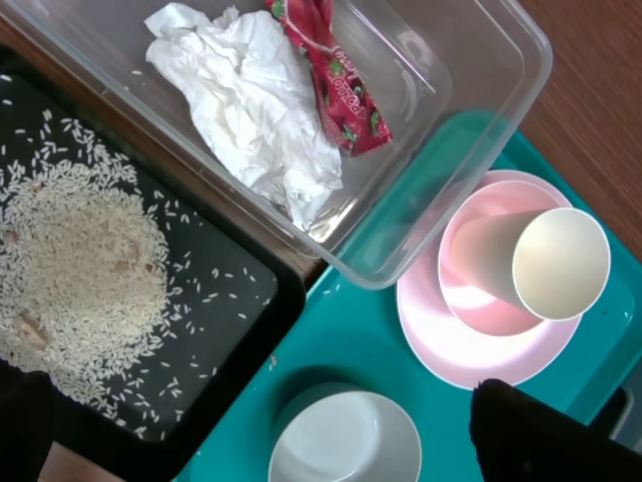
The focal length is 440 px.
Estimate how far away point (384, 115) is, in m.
0.343
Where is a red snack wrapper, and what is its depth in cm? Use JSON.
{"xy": [352, 122], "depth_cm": 28.8}
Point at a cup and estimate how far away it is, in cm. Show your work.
Location: (546, 255)
Endpoints: (529, 212), (529, 312)
Size in pixels = 312 - 212 = 100 px
True size: about 6.6 cm
Distance = focal length * true size / size in pixels = 440 * 6.6 / 100 = 29.0 cm
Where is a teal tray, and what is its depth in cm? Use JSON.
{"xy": [343, 346], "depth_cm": 36.0}
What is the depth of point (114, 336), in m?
0.320
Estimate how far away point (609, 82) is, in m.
0.392
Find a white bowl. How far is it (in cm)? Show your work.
Location: (349, 441)
Endpoints: (281, 433), (417, 433)
Size in pixels = 417 - 281 = 136 px
True size: about 10.7 cm
Distance = focal length * true size / size in pixels = 440 * 10.7 / 136 = 34.6 cm
